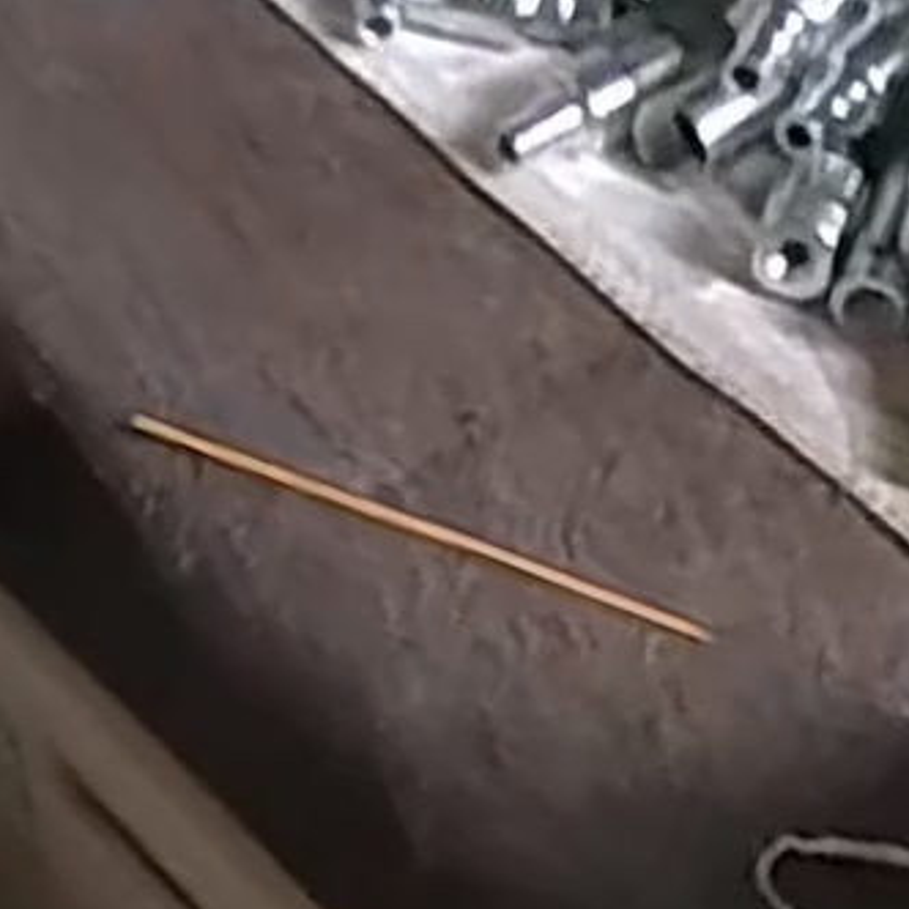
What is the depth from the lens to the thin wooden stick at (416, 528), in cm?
44.6
